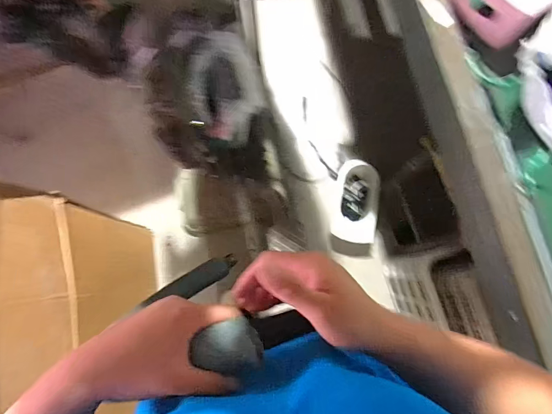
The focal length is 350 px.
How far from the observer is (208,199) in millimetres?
1330

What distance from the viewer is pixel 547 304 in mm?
542

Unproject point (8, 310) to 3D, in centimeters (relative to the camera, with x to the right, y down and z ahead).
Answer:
(-45.8, 17.7, 59.9)

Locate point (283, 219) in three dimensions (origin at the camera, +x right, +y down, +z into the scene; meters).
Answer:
(0.029, 0.045, 1.255)

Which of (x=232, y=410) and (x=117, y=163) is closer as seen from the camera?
(x=232, y=410)

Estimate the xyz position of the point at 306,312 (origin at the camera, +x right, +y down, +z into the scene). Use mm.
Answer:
(24, 82, 272)

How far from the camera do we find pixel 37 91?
4.516ft

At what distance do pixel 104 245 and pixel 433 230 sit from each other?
983 mm

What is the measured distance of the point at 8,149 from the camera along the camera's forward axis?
55.20 inches

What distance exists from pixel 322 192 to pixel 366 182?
18.4 centimetres

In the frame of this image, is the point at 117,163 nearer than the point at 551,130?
No

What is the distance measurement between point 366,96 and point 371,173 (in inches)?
15.41

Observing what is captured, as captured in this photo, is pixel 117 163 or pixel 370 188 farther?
pixel 117 163

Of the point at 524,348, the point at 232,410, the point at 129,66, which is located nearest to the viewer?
the point at 232,410

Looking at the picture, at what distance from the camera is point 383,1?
1.323 m

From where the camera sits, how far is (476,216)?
0.589 meters

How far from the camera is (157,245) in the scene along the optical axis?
1.391 m

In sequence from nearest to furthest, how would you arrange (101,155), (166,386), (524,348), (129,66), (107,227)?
(166,386) → (129,66) → (524,348) → (107,227) → (101,155)

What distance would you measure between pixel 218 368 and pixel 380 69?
143.5 centimetres

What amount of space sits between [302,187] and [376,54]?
24.61 inches

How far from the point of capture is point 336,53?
5.122 ft

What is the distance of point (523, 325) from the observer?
21.07 inches

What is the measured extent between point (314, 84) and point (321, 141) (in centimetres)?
28.6
